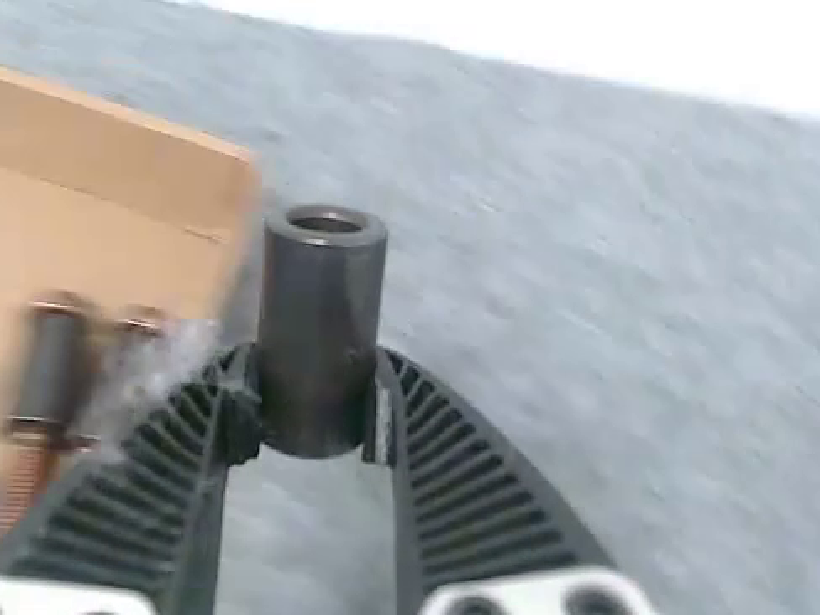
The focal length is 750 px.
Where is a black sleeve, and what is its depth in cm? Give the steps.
Pixel: (323, 315)
Edges: (257, 326), (376, 336)
Span in pixels = √((376 - 257)² + (336 - 326)²) = 119 px
Actual span ≈ 1.8 cm
Distance from the camera = focal length × actual span / span in pixels = 750 × 1.8 / 119 = 11.3 cm
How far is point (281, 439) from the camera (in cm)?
11.9
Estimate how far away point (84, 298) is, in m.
0.246
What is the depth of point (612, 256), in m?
0.326
